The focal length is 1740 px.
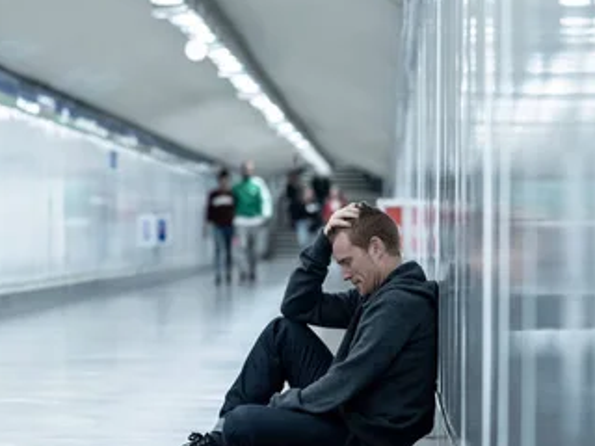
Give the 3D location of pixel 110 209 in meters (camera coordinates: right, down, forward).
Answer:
(-3.93, -0.29, 36.54)

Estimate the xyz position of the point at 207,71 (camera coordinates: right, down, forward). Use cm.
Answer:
(-152, -256, 2934)

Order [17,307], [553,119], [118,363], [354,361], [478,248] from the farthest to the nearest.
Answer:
[17,307]
[118,363]
[354,361]
[478,248]
[553,119]

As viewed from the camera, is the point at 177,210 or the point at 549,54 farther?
the point at 177,210

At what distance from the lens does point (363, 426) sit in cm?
699

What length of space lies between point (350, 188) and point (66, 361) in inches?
2317

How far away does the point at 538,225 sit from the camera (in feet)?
11.8

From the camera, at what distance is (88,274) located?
109 ft

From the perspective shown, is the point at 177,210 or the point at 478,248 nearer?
the point at 478,248

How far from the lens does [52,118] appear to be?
96.6 feet

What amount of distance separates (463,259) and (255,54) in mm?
21019

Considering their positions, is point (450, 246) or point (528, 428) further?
point (450, 246)

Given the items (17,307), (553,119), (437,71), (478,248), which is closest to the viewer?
(553,119)

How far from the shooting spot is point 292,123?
41.5m

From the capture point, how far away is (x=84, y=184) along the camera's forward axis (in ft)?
109

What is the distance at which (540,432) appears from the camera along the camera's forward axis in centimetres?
362

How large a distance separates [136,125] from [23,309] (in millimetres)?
14065

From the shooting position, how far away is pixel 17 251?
2663 centimetres

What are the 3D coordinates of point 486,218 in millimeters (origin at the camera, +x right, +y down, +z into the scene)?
(549, -14, 5113)

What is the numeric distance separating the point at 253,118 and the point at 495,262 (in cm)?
3464

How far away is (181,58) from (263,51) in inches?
60.6

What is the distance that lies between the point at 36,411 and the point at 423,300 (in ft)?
12.1

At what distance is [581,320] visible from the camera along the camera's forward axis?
9.62 ft
